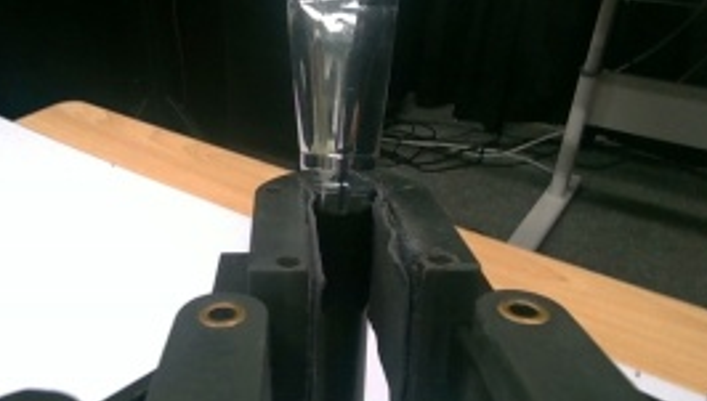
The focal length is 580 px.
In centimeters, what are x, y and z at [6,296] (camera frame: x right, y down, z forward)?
(-21.2, 5.9, 33.0)

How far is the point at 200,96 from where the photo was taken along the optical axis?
1519mm

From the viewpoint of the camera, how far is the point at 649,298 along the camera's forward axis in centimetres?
39.5

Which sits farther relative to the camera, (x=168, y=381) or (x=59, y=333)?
(x=59, y=333)

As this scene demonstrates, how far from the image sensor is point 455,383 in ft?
0.258

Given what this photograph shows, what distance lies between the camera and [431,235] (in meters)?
0.084

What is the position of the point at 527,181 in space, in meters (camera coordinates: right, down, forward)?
(0.537, -0.059, 1.875)

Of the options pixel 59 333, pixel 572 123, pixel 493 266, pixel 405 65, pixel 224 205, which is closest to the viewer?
pixel 59 333

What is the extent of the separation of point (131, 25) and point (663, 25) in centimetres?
135.8

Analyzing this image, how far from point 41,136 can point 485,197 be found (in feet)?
4.736

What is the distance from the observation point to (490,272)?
16.02 inches

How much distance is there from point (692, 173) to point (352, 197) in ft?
7.042

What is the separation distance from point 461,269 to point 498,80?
2044 mm

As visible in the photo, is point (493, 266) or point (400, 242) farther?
point (493, 266)

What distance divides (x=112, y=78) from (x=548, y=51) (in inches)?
53.20

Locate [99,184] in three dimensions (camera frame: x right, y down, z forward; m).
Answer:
(-0.203, -0.013, 0.443)

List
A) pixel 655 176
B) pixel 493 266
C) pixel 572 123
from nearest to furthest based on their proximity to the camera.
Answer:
pixel 493 266 → pixel 572 123 → pixel 655 176

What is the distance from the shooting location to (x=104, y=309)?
12.88 inches

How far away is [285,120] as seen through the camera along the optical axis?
5.240 ft

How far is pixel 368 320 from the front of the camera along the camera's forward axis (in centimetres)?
9.6

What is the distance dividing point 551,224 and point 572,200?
186 mm

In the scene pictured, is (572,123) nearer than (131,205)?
No

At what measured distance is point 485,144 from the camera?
6.757ft
